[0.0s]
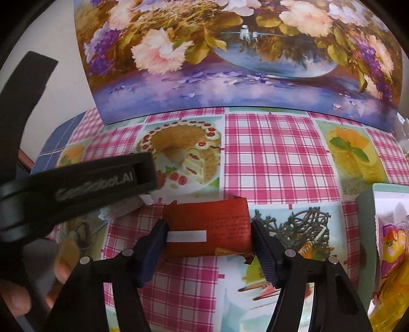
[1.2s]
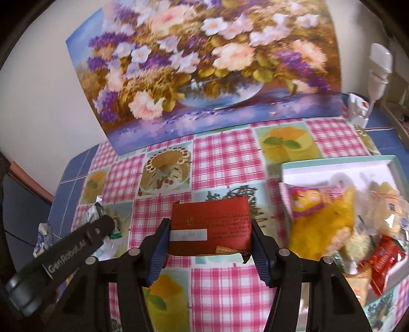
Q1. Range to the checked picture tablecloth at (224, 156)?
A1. 277 mm

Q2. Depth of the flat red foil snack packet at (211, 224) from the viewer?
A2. 99 mm

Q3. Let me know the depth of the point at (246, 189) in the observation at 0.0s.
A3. 138 mm

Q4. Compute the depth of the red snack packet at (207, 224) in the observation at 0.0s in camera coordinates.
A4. 104 mm

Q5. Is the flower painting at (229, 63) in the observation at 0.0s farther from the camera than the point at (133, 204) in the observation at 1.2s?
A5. no

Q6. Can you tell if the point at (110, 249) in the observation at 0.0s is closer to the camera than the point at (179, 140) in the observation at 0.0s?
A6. yes

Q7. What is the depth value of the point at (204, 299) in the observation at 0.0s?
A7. 99 mm

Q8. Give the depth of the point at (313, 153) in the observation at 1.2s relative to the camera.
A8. 229 mm

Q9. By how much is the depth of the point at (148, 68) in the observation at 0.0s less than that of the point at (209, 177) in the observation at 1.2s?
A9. 98 mm

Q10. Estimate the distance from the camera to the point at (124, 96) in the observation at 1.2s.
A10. 270 mm

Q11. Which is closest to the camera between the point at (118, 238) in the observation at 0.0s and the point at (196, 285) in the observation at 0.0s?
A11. the point at (196, 285) in the observation at 0.0s

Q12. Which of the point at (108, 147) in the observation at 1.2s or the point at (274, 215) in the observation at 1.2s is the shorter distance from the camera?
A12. the point at (274, 215) in the observation at 1.2s

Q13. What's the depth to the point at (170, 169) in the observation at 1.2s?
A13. 298 mm

